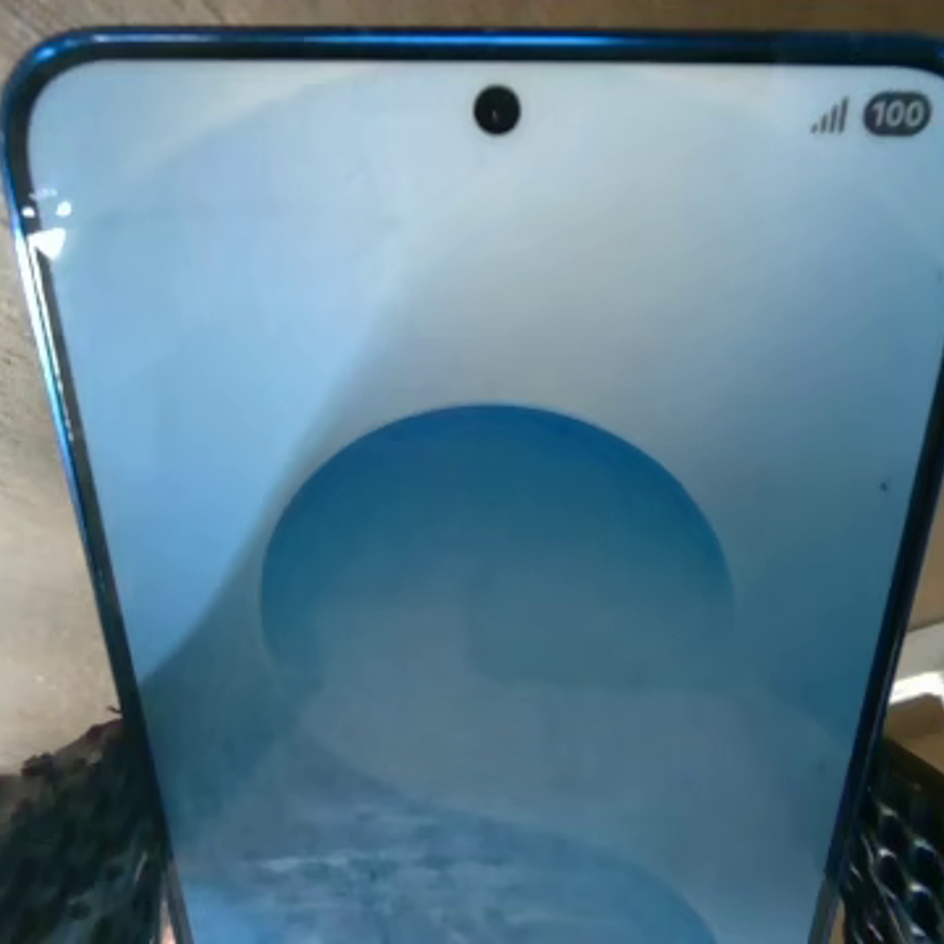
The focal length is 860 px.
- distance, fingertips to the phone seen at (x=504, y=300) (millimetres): 55
